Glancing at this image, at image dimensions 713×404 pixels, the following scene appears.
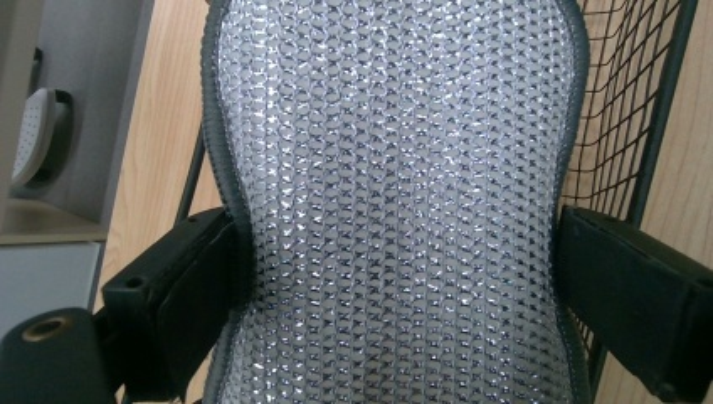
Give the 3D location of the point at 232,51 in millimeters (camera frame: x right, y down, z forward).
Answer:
(-27, -32, 78)

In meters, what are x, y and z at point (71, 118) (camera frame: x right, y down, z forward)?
(-1.156, -0.339, 1.466)

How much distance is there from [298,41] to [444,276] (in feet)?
0.196

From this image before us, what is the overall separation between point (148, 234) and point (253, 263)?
0.292 meters

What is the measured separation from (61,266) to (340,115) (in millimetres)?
1404

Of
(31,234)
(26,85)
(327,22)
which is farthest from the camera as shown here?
(31,234)

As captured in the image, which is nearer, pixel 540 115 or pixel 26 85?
pixel 540 115

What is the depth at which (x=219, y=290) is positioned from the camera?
7.8 centimetres

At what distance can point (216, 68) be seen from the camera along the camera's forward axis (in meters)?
0.079

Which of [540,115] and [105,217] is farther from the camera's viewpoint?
[105,217]

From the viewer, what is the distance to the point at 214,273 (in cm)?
7.6

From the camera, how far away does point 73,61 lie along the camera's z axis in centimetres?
147.8

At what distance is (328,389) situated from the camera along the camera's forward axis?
8.0cm

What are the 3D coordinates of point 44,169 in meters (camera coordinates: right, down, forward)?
(-1.324, -0.141, 1.535)

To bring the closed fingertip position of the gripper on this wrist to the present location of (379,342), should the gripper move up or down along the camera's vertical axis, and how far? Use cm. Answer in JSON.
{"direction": "down", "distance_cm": 2.3}

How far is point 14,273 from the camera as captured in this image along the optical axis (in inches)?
40.58

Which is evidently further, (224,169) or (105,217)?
(105,217)

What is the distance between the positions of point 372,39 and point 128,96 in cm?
152.0

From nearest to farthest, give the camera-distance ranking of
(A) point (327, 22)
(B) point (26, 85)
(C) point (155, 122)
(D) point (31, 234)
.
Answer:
1. (A) point (327, 22)
2. (C) point (155, 122)
3. (B) point (26, 85)
4. (D) point (31, 234)

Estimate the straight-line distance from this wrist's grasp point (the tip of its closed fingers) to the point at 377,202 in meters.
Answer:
0.035

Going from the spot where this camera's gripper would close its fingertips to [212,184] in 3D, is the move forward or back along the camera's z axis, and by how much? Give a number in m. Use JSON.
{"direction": "forward", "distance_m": 0.177}

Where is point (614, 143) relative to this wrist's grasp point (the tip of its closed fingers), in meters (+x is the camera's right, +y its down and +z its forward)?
(0.114, -0.035, 0.060)

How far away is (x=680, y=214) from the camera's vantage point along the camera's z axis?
0.162 metres

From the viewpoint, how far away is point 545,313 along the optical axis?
83 millimetres

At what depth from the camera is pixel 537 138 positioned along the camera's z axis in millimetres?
80

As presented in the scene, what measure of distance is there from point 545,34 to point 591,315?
2.45 inches
